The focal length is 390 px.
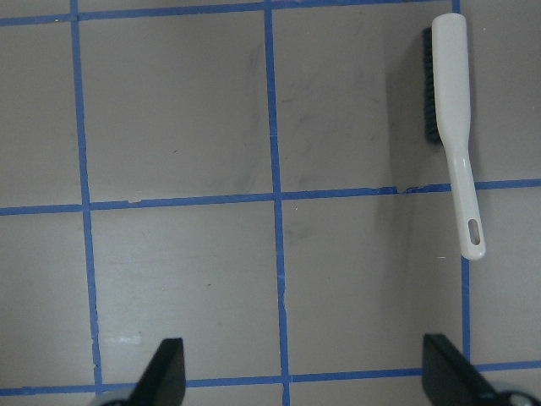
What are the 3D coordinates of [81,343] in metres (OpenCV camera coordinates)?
(-0.254, 0.187, 0.509)

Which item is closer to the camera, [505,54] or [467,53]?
[467,53]

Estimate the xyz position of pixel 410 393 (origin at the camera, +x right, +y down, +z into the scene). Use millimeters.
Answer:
(178, 255, 513)

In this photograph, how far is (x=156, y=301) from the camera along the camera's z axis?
0.51 meters

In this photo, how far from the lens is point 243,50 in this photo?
48.9cm

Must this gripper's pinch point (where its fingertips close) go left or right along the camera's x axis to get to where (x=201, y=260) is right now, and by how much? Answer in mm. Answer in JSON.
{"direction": "left", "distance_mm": 106}

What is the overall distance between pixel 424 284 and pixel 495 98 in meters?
0.25

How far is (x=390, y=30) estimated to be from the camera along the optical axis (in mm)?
489

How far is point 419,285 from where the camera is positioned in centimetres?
50.6

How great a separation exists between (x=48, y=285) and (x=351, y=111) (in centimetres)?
44.9

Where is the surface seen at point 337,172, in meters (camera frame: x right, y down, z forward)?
(0.079, -0.036, 0.498)

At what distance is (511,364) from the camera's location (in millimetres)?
512

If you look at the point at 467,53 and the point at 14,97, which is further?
the point at 14,97

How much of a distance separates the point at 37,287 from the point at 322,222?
0.38 m

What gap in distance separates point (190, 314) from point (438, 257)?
12.94 inches

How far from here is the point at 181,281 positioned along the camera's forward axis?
505 millimetres

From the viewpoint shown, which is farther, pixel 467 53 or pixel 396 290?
pixel 396 290

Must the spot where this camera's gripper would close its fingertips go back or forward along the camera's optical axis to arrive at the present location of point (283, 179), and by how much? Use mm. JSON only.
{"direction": "forward", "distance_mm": 339}

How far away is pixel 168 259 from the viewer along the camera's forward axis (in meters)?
0.50

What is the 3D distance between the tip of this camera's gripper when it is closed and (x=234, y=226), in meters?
0.35

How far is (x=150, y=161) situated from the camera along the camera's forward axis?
19.55 inches

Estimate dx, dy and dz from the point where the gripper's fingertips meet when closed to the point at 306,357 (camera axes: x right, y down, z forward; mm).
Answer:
(29, 145, 351)

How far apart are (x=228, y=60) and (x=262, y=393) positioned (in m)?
0.43

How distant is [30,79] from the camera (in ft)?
1.60

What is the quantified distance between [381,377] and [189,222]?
1.057ft
